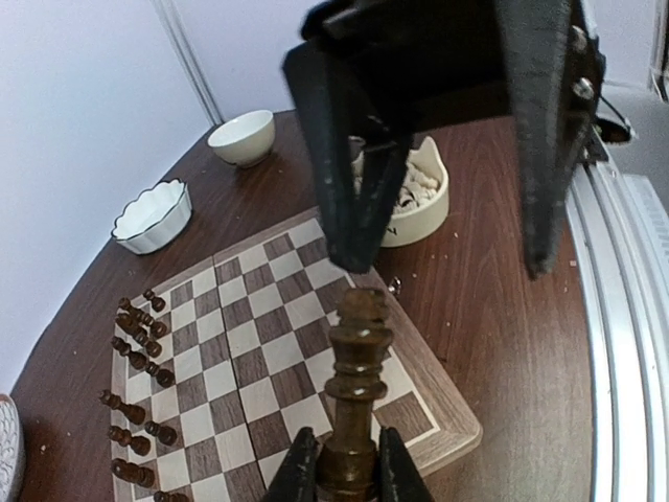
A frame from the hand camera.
viewer distance to point column 494, row 439: 20.4 centimetres
viewer distance to point column 272, row 165: 54.2 centimetres
viewer distance to point column 251, row 270: 34.3 centimetres
viewer distance to point column 284, row 296: 31.0 centimetres
